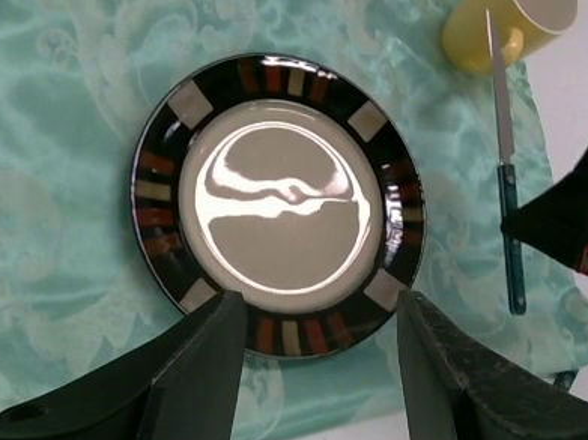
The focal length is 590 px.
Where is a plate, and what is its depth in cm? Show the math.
Pixel: (278, 194)
Edges: (146, 126), (412, 279)
Span in pixels = √((412 − 146)² + (279 − 126)²) = 307 px
True span ≈ 22.0 cm
Depth = focal length × true span ÷ span in pixels = 590 × 22.0 ÷ 307 = 42.3 cm
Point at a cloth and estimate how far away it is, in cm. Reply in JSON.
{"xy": [24, 33], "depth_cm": 37.7}
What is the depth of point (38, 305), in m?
0.35
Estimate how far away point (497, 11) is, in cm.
46.7
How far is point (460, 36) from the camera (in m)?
0.51
